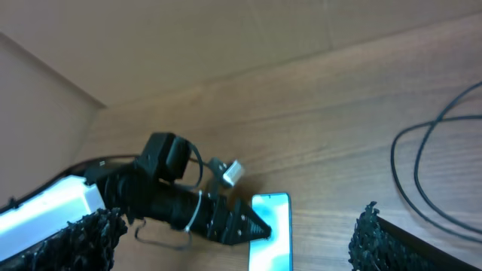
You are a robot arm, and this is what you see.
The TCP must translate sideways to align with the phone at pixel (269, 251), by 52 mm right.
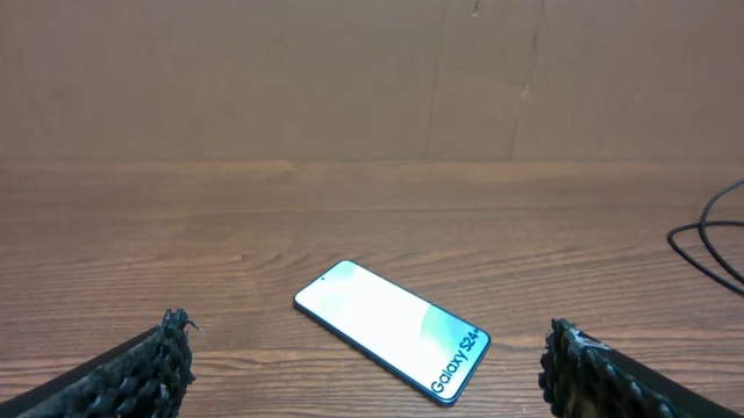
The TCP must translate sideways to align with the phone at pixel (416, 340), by 35 mm right.
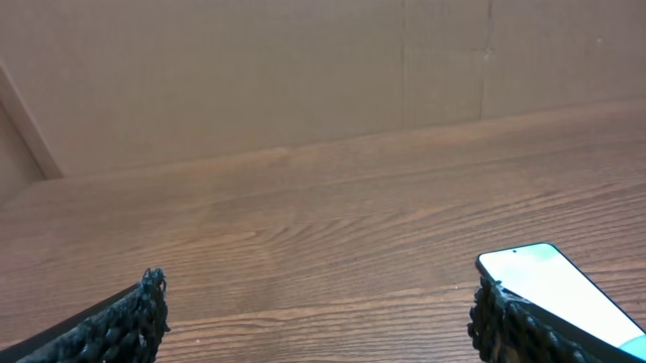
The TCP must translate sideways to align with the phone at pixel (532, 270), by 186 mm right.
